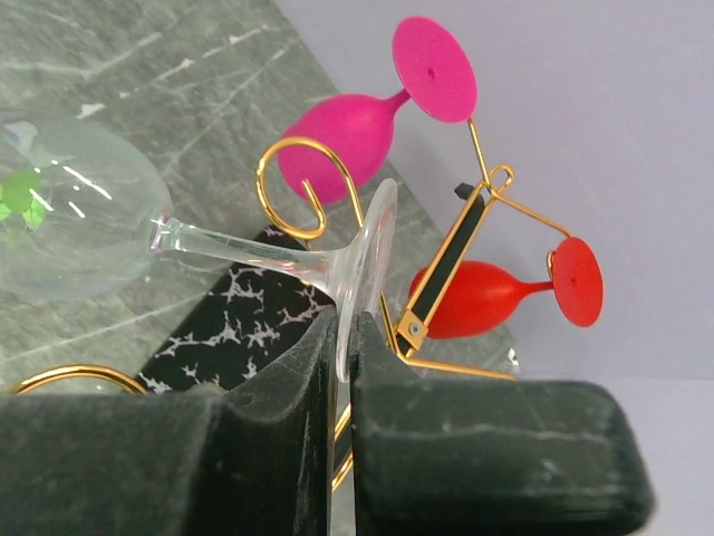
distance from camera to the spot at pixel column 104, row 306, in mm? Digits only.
410
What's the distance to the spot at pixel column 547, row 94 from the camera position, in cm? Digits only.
44.7
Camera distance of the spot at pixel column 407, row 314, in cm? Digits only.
25.1
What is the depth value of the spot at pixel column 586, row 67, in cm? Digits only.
41.0
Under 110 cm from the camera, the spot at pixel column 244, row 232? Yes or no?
yes
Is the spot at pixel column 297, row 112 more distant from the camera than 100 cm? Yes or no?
no
